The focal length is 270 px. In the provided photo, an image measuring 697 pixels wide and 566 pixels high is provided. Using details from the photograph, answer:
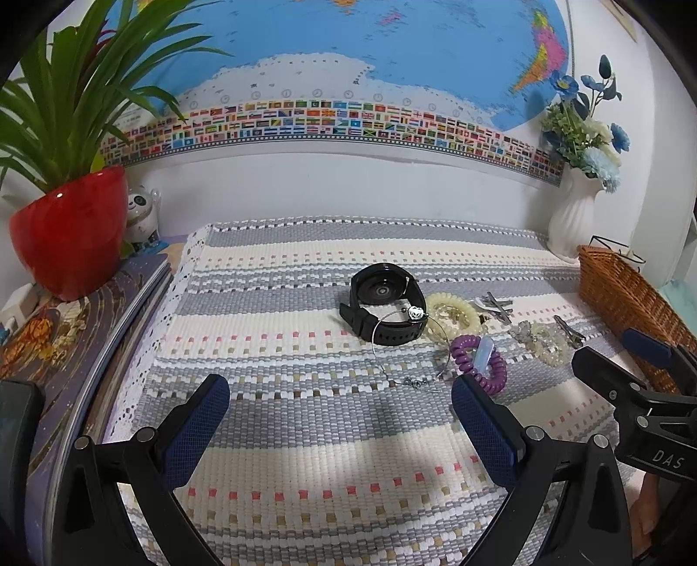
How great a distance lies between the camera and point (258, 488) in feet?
0.375

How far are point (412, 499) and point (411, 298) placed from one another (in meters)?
0.161

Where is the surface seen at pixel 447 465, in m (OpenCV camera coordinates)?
(0.062, 0.099, 0.128)

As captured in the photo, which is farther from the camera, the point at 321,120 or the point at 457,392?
the point at 321,120

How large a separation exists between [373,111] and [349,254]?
0.677ft

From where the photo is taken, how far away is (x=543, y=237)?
423mm

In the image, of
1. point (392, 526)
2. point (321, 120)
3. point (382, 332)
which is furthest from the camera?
point (321, 120)

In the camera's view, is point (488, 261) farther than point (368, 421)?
Yes

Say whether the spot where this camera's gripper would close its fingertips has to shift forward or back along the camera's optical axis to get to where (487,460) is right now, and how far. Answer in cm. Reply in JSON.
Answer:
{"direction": "back", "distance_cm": 6.3}

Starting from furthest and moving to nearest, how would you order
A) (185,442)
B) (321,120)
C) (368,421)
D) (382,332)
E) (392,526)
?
(321,120) > (382,332) > (368,421) > (392,526) > (185,442)

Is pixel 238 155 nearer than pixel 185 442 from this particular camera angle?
No

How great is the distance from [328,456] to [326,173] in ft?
1.118

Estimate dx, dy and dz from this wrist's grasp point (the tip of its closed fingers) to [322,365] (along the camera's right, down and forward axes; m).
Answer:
(-0.014, 0.014, 0.058)

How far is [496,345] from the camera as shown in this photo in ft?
0.679

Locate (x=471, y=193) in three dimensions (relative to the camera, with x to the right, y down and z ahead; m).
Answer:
(0.216, -0.174, 0.388)

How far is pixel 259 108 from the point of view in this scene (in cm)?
27.9

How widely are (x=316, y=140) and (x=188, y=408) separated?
0.351 metres

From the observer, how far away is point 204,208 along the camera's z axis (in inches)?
13.79

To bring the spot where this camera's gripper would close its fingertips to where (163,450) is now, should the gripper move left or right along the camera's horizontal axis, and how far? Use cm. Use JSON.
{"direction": "left", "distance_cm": 5.0}

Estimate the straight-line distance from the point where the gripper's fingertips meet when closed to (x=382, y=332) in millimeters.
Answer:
72

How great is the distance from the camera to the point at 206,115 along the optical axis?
0.270m

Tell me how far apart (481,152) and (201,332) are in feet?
1.496

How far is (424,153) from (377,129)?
81mm

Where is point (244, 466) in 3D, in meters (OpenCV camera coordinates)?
(-0.056, 0.096, 0.123)

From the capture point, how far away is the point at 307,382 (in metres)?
0.176

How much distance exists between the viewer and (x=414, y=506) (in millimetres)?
109

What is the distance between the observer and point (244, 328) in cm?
21.4
